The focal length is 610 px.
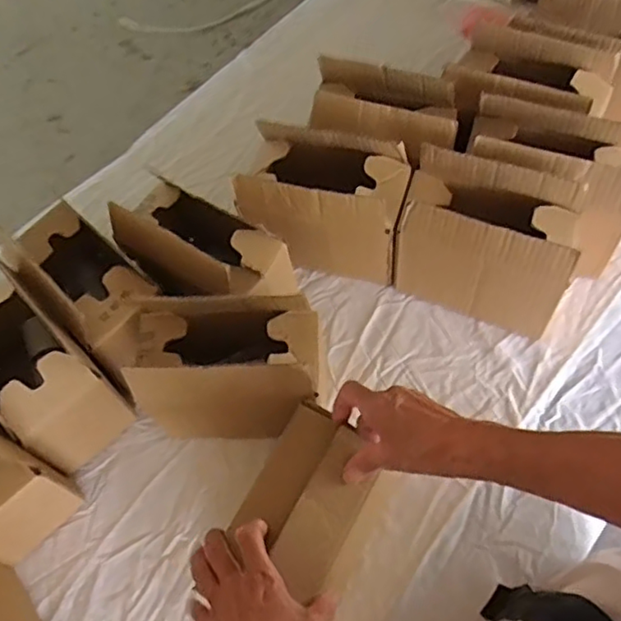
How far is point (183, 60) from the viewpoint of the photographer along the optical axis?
2282mm

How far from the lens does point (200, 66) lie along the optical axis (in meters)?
2.283

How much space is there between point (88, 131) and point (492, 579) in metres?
1.924

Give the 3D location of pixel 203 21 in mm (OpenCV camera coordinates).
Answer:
(-421, -1133, 2396)

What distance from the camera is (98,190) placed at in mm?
835

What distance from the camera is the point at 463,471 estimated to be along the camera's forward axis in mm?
426

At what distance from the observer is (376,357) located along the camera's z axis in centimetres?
71.5

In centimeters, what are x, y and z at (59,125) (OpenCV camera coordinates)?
(-84.1, -62.1, 204.5)

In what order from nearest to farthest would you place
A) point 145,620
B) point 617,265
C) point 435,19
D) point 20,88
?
point 145,620 < point 617,265 < point 435,19 < point 20,88

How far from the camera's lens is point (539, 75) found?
761mm

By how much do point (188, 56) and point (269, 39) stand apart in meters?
1.442

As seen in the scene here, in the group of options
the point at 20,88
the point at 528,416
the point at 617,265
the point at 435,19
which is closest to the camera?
the point at 528,416

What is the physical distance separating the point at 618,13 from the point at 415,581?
707 mm

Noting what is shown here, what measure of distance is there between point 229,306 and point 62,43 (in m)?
2.129

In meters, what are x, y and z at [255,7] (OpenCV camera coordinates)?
(-0.221, -1.206, 2.431)

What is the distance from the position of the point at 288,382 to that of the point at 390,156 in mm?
280

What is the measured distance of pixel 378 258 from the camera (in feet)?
2.291

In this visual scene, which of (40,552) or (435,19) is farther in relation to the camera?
(435,19)

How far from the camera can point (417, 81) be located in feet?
2.368

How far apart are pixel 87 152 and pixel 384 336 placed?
1.609 meters

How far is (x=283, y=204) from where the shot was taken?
664 millimetres

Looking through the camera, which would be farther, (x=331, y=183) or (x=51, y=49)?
(x=51, y=49)

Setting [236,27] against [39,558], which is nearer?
[39,558]
